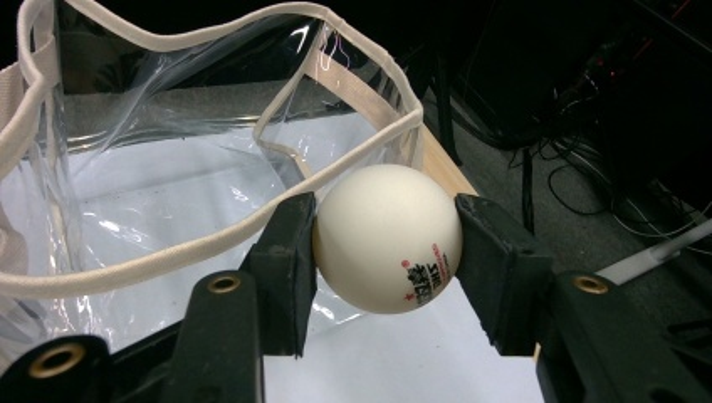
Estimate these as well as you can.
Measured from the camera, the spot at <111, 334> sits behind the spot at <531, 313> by 8.4 in.
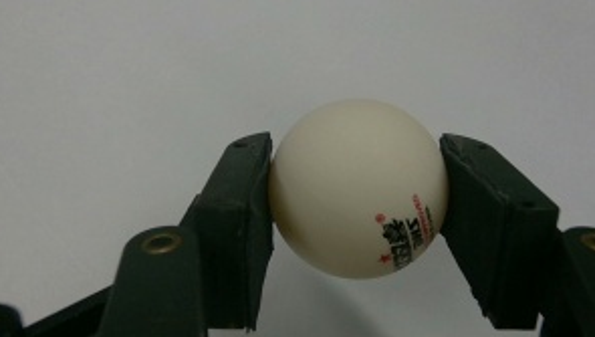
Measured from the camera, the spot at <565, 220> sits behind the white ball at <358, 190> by 3.1 in.
